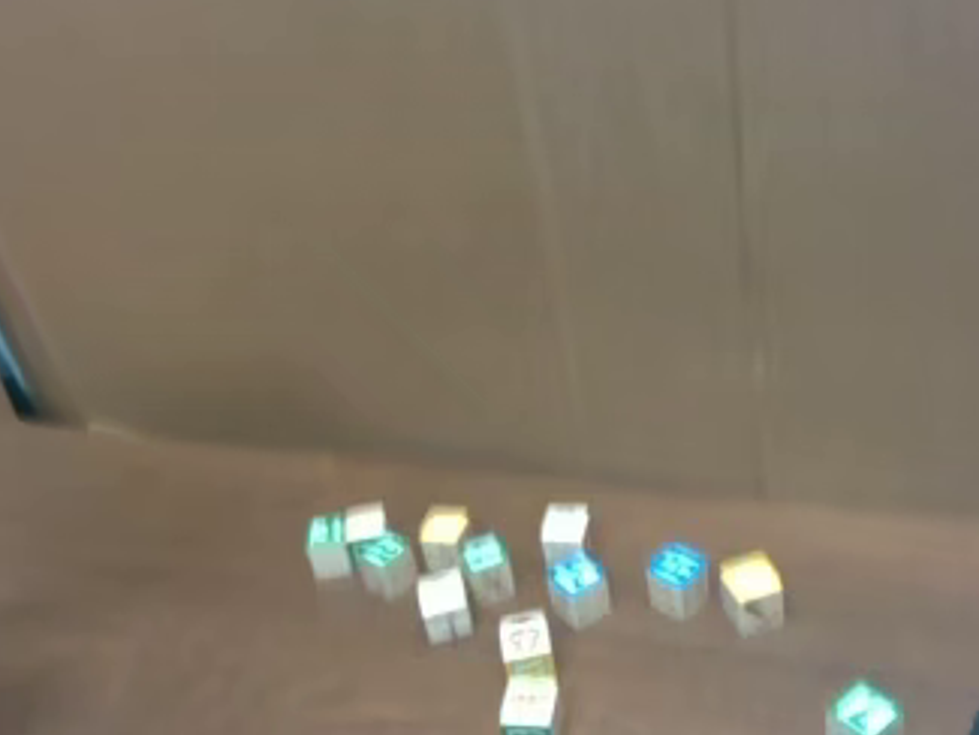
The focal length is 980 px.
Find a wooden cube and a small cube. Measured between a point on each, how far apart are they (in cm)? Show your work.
Wooden cube: pixel (676, 570), depth ≈ 63.5 cm
Small cube: pixel (751, 579), depth ≈ 61.6 cm
Gap in the image plane ≈ 4.4 cm
Depth gap = 63.5 − 61.6 = 1.9 cm
Distance = √(gap in the image plane² + depth gap²) = √(4.4² + 1.9²) = 4.8 cm
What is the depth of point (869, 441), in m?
0.682
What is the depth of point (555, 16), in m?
0.618
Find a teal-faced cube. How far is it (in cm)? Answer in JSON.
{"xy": [390, 570], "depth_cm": 70.8}
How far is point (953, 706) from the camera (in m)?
0.543
